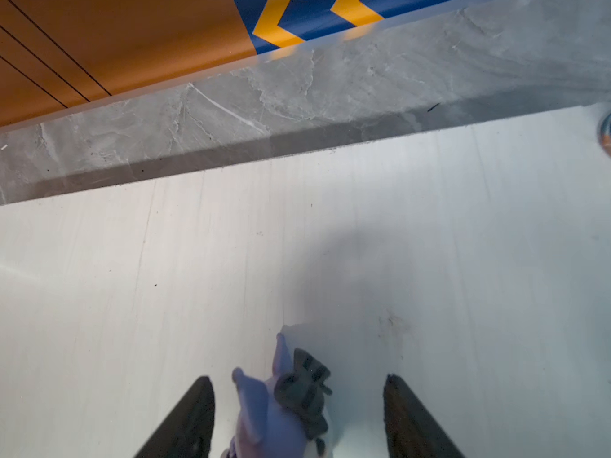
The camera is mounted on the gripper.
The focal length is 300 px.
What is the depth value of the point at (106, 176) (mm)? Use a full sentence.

Along the camera's viewing axis, the point at (106, 176) is 300 millimeters out.

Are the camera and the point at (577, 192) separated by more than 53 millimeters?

yep

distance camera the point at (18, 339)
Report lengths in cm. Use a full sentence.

In camera coordinates, the point at (18, 339) has a depth of 17.9 centimeters.

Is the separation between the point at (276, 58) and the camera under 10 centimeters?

nope

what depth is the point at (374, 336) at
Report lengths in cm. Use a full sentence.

Relative to the camera, the point at (374, 336) sits at a depth of 13.1 centimeters.

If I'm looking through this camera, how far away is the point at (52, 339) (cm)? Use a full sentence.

The camera is separated from the point at (52, 339) by 17.3 centimeters.

